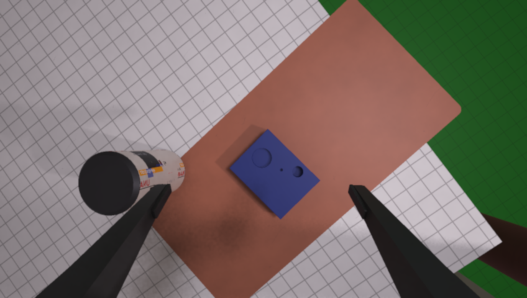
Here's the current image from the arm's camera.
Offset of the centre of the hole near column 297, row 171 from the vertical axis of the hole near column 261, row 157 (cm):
5.2
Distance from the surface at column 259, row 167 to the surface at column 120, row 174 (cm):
16.2
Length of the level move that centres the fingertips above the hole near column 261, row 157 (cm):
1.6
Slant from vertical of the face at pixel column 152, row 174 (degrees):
0
